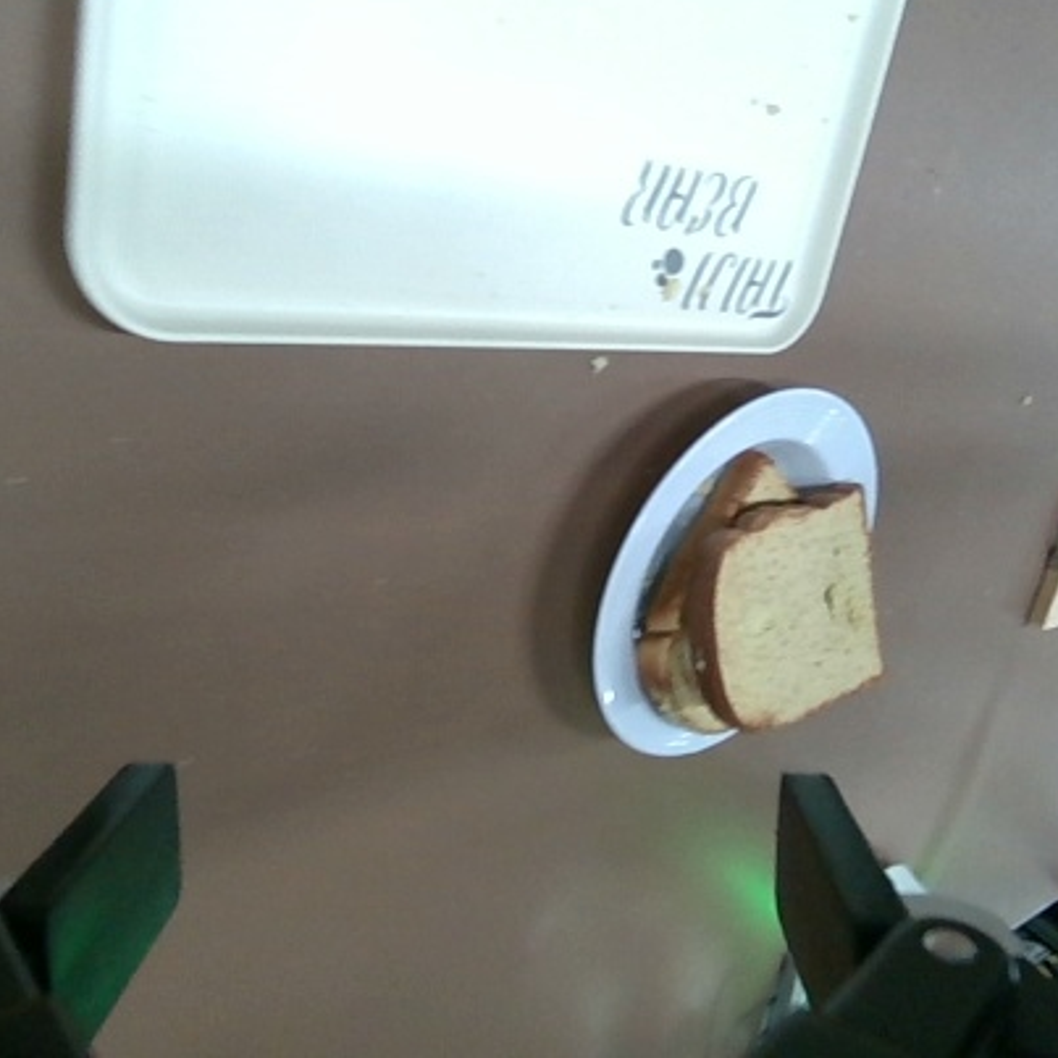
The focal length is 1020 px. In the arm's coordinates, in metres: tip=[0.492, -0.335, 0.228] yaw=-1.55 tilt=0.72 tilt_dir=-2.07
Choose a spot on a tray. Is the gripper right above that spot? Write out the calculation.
Tray: at (473, 72)
Spot straight below the gripper: (80, 402)
Offset right in the image ~ 0.159 m
Offset up in the image ~ 0.094 m
Image right, in the arm's axes = (cos(yaw), sin(yaw)) = (cos(-1.55), sin(-1.55)) = (0.021, -1.000)
Image up, in the arm's axes = (-sin(yaw), cos(yaw)) = (1.000, 0.021)
Move = offset right * image right + offset up * image up = 0.159 * (0.021, -1.000) + 0.094 * (1.000, 0.021) = (0.097, -0.157) m
Target = tip + move = (0.492, -0.335) + (0.097, -0.157) = (0.589, -0.492) m
Length of the move = sqrt(0.097**2 + (-0.157)**2) = 0.185 m
Lined up (within 0.02 m)? 0.185 >= 0.02, so no
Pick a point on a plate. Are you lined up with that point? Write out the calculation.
Plate: at (807, 429)
Spot straight below the gripper: (80, 402)
Offset right in the image ~ 0.348 m
Offset up in the image ~ -0.098 m
Image right, in the arm's axes = (cos(yaw), sin(yaw)) = (cos(-1.55), sin(-1.55)) = (0.021, -1.000)
Image up, in the arm's axes = (-sin(yaw), cos(yaw)) = (1.000, 0.021)
Move = offset right * image right + offset up * image up = 0.348 * (0.021, -1.000) + (-0.098) * (1.000, 0.021) = (-0.091, -0.350) m
Target = tip + move = (0.492, -0.335) + (-0.091, -0.350) = (0.401, -0.685) m
Length of the move = sqrt((-0.091)**2 + (-0.350)**2) = 0.362 m
Lined up (within 0.02 m)? 0.362 >= 0.02, so no
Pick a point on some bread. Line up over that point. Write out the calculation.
Bread: at (778, 618)
Spot straight below the gripper: (80, 402)
Offset right in the image ~ 0.289 m
Offset up in the image ~ -0.174 m
Image right, in the arm's axes = (cos(yaw), sin(yaw)) = (cos(-1.55), sin(-1.55)) = (0.021, -1.000)
Image up, in the arm's axes = (-sin(yaw), cos(yaw)) = (1.000, 0.021)
Move = offset right * image right + offset up * image up = 0.289 * (0.021, -1.000) + (-0.174) * (1.000, 0.021) = (-0.168, -0.293) m
Target = tip + move = (0.492, -0.335) + (-0.168, -0.293) = (0.324, -0.628) m
Length of the move = sqrt((-0.168)**2 + (-0.293)**2) = 0.338 m
Already lined up (within 0.02 m)? 0.338 >= 0.02, so no
